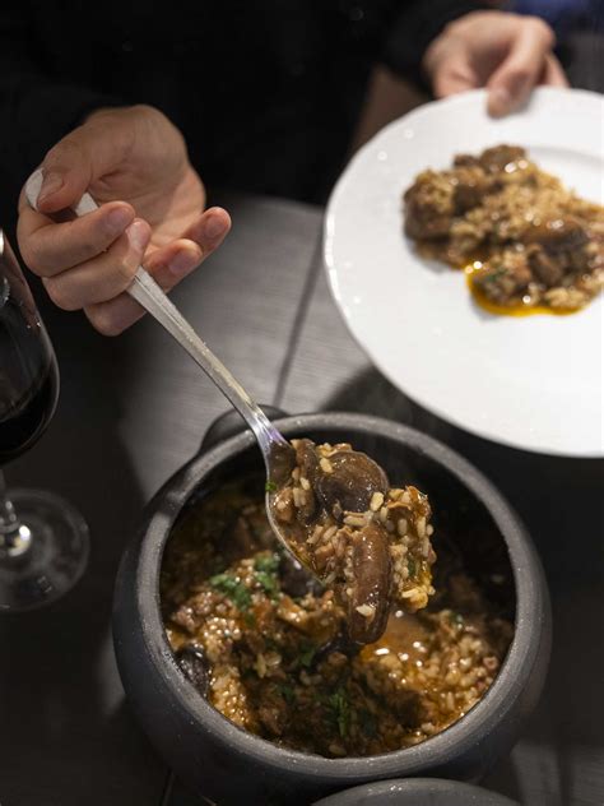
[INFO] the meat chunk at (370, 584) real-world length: 5 cm
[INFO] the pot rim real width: 17 cm
